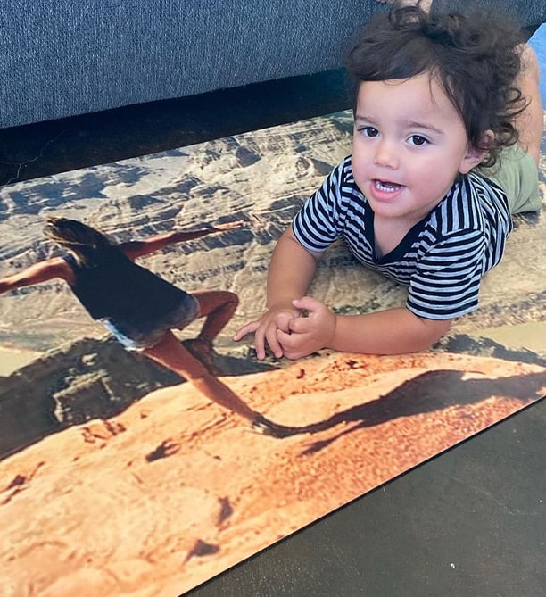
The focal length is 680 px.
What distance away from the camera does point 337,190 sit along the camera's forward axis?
959mm

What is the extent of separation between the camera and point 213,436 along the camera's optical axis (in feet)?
2.67

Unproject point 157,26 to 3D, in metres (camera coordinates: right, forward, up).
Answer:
(-0.21, 1.25, 0.50)

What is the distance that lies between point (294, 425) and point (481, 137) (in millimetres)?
419

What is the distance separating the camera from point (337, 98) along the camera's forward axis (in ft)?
5.50

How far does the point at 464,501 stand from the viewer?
2.69 ft

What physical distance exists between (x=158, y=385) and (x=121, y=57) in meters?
0.69

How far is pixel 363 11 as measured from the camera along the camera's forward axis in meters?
1.47

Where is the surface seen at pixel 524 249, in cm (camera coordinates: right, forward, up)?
(43, 116, 8)

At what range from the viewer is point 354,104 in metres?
0.85

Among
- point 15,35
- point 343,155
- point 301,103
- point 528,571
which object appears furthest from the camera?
point 301,103

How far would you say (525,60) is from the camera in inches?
45.9

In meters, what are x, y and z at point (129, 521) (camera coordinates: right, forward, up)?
(-0.15, 0.72, -0.24)

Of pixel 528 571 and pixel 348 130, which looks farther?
pixel 348 130

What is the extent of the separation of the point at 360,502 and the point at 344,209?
1.32ft

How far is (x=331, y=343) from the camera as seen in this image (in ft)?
3.04

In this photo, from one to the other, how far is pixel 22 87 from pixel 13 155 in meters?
0.16

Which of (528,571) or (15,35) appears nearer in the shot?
(528,571)

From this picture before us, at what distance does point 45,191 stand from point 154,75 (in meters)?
0.35

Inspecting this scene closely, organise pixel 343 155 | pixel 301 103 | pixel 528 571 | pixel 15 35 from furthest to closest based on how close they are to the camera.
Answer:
1. pixel 301 103
2. pixel 343 155
3. pixel 15 35
4. pixel 528 571

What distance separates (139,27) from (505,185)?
0.70m

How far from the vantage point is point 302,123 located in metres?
1.42

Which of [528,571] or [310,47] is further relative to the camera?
[310,47]
